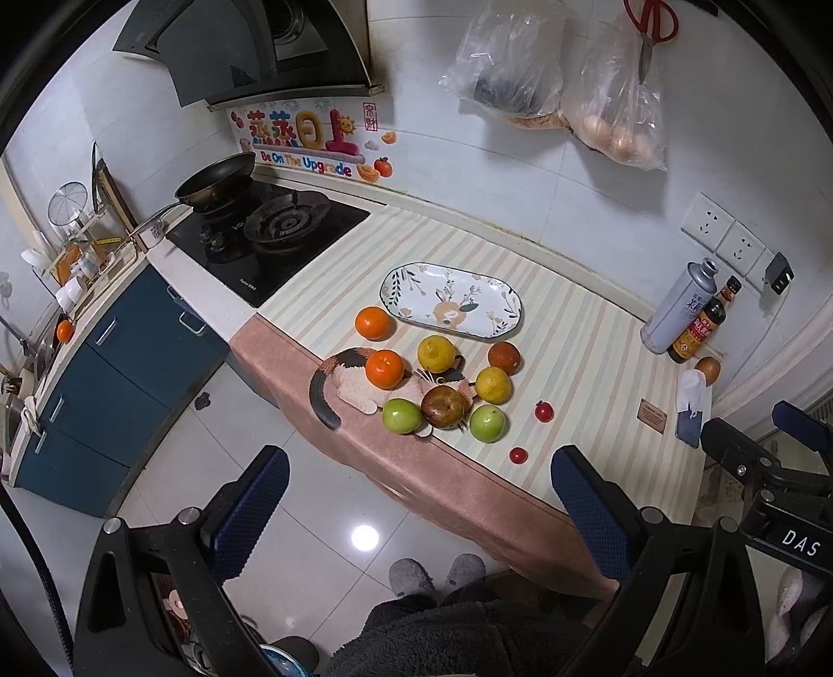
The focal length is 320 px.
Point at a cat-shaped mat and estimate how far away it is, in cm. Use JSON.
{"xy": [360, 388], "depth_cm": 52.9}
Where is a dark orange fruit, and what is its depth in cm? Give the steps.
Location: (504, 357)
Opposite edges: (489, 348), (520, 364)
Size in pixels = sqrt((520 - 489)^2 + (364 - 348)^2) = 35 px
Actual size ≈ 5.8 cm
Depth = focal length * actual size / size in pixels = 320 * 5.8 / 35 = 53.0 cm
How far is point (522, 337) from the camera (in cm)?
58.1
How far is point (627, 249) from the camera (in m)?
0.525
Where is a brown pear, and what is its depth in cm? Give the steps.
Location: (443, 406)
Opposite edges: (425, 396), (462, 419)
Size in pixels = sqrt((462 - 425)^2 + (419 - 396)^2) = 44 px
Actual size ≈ 6.4 cm
Depth = focal length * actual size / size in pixels = 320 * 6.4 / 44 = 46.5 cm
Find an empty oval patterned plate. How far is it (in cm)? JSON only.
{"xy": [451, 308], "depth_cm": 60.9}
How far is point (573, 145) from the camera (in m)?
0.438
